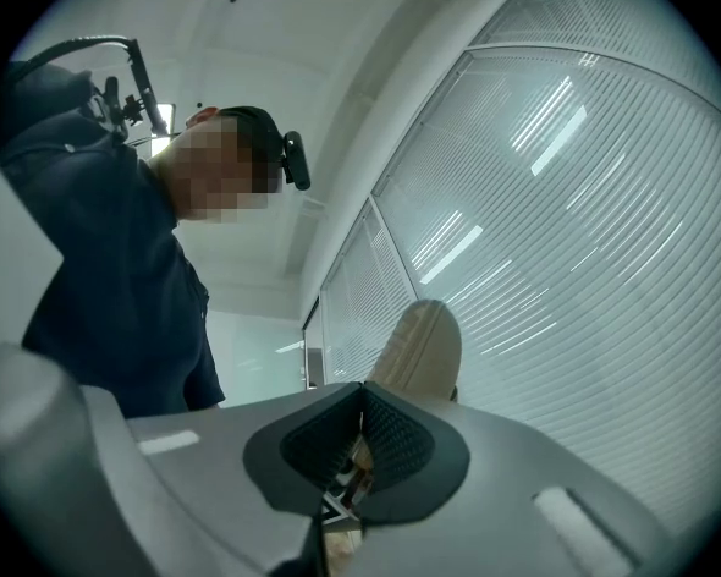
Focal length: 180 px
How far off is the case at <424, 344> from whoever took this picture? From the lens, the case at <424, 344> is about 14.6 cm away.
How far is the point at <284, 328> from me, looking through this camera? The photo places the point at <284, 328> at a depth of 253.6 cm.
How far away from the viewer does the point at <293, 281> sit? As far as I can tell, the point at <293, 281> is 321.8 cm from the camera.
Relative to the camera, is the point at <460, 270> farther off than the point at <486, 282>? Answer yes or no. Yes.
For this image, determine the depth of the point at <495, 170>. The point at <495, 170> lies at roughly 47.1 cm from the camera.
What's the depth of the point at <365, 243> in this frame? The distance from the camera to the point at <365, 243> is 123.8 cm.
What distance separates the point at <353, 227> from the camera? The point at <353, 227> appears at a camera distance of 141.8 cm.
